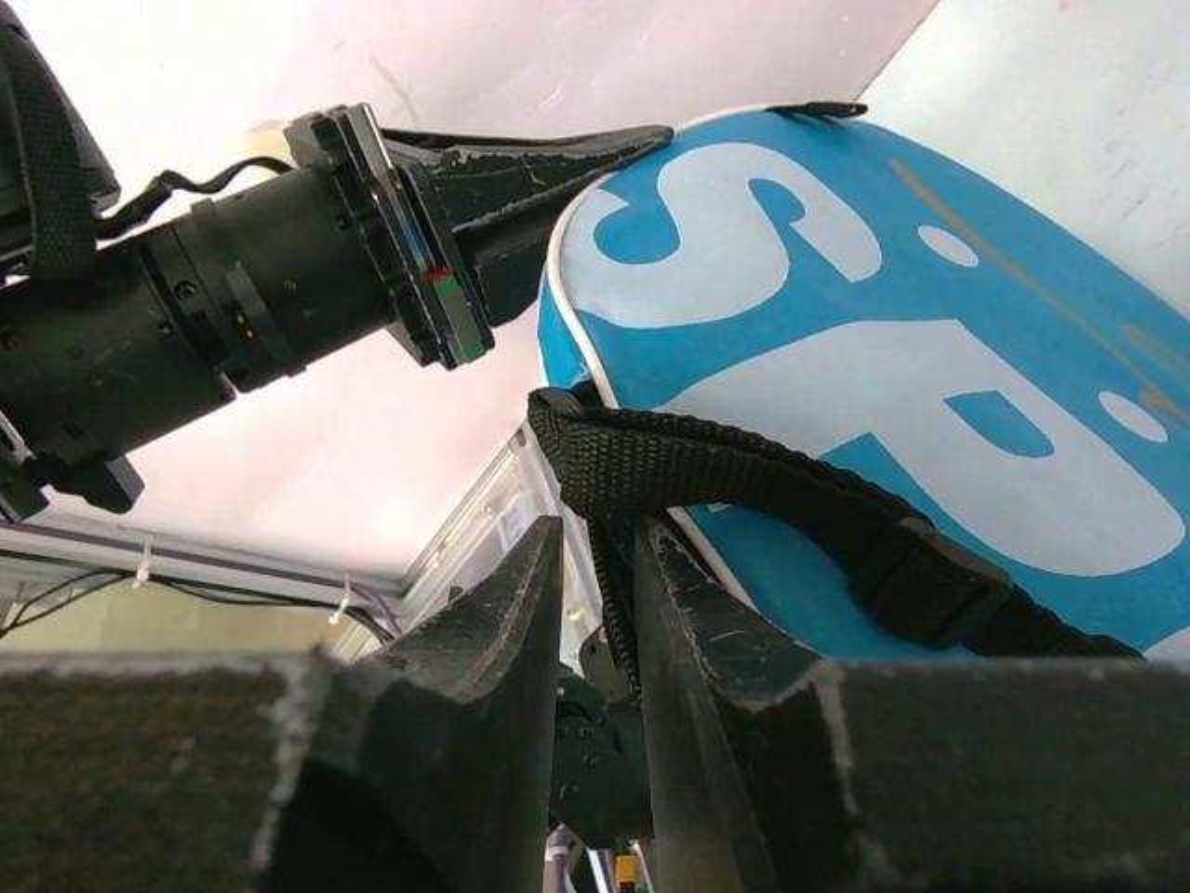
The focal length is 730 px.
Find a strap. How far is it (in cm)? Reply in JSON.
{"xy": [621, 464], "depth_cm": 12.8}
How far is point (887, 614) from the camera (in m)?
0.125
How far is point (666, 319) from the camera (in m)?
0.171
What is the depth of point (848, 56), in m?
0.478
